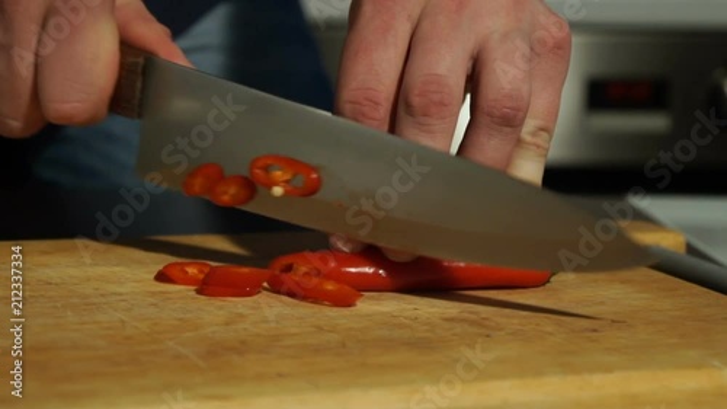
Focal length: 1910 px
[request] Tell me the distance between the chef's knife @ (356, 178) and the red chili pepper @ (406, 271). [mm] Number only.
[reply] 40
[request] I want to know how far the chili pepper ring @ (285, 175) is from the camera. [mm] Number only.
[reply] 716
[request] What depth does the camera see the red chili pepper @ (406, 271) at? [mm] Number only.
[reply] 715
